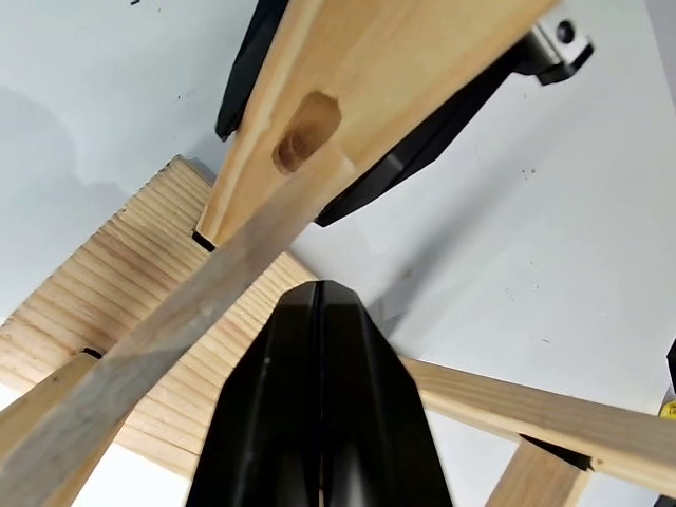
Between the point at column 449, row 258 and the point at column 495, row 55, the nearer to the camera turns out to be the point at column 495, row 55.
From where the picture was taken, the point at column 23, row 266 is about 16.4 cm away.
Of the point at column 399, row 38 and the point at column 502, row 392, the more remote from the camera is the point at column 502, row 392.
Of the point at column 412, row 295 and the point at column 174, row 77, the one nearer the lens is the point at column 174, row 77.
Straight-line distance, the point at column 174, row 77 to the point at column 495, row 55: 20.0 cm.
